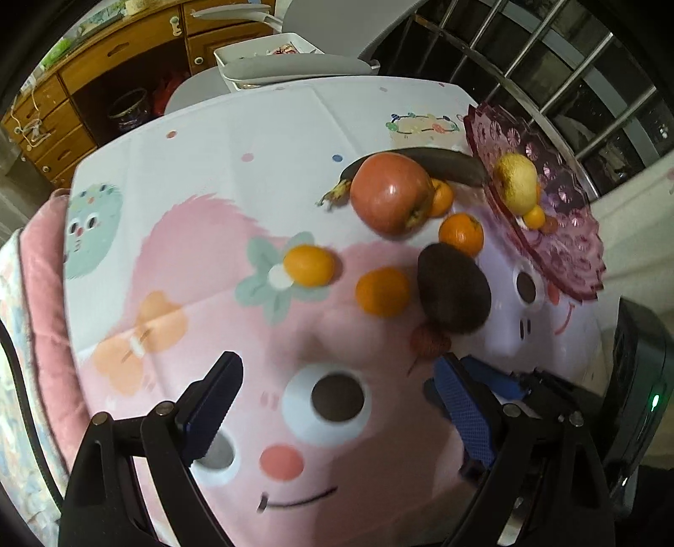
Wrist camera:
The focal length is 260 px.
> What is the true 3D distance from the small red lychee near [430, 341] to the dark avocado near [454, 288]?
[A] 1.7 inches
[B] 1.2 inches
[A]
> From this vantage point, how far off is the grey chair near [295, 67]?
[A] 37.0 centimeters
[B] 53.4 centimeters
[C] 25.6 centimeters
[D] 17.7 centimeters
[C]
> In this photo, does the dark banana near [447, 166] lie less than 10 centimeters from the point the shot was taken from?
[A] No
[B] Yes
[A]
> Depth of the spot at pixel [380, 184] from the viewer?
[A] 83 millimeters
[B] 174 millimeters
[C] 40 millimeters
[B]
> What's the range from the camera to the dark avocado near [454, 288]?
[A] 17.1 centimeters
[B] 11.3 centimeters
[A]
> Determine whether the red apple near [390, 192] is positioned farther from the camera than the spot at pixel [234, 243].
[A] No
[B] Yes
[A]
